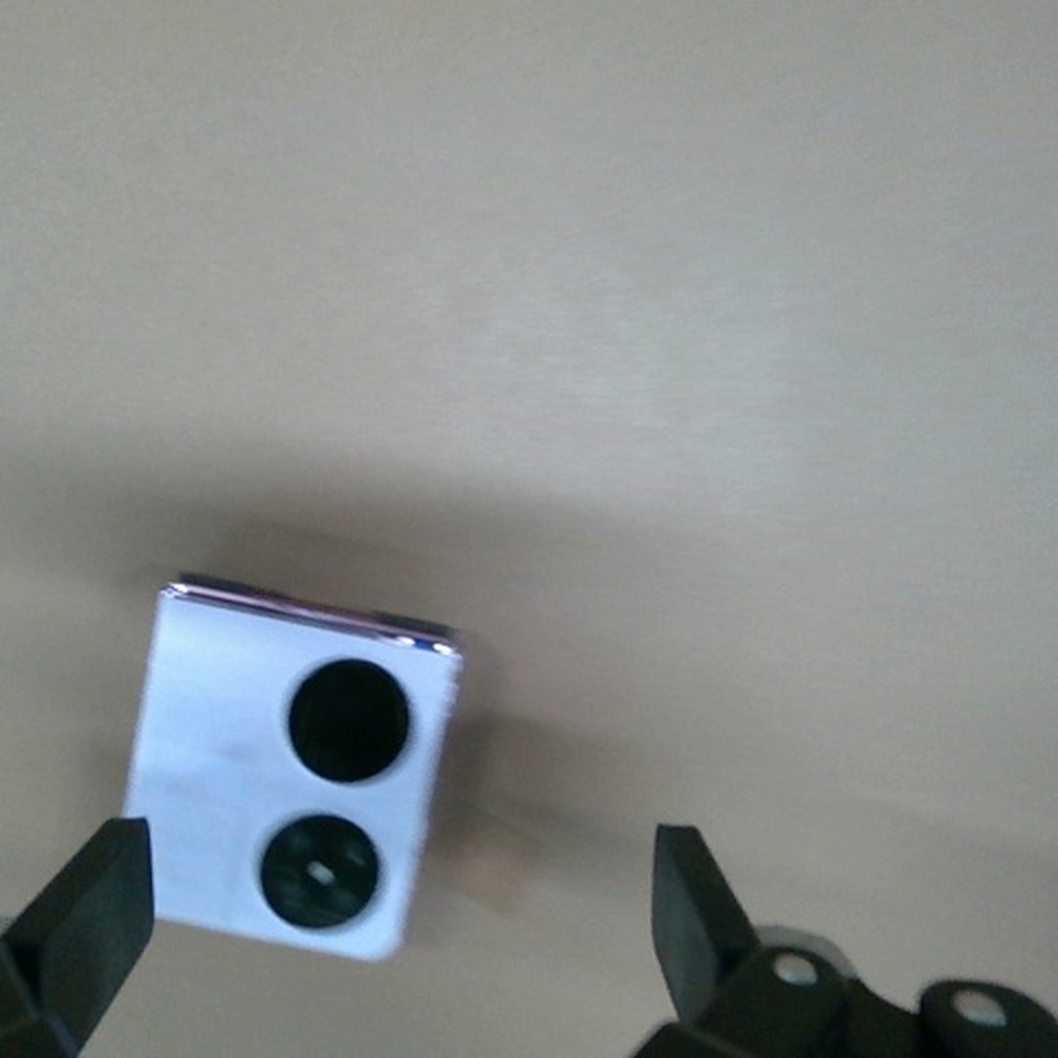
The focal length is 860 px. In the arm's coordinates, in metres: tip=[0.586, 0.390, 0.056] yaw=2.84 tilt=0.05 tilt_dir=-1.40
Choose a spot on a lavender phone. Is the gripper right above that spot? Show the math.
Lavender phone: at (296, 768)
Where the gripper would land: (420, 787)
Offset right in the picture ≈ -0.028 m
Offset up in the picture ≈ 0.005 m
Picture right, in the arm's axes = (cos(yaw), sin(yaw)) = (cos(2.84), sin(2.84)) = (-0.955, 0.297)
Picture up, in the arm's axes = (-sin(yaw), cos(yaw)) = (-0.297, -0.955)
Move = offset right × picture right + offset up × picture up = -0.028 × (-0.955, 0.297) + 0.005 × (-0.297, -0.955) = (0.025, -0.013) m
New position = tip + move = (0.586, 0.390) + (0.025, -0.013) = (0.611, 0.377) m
Distance to move = √(0.025² + (-0.013)²) = 0.028 m
Lined up (within 0.02 m)? 0.028 ≥ 0.02, so no
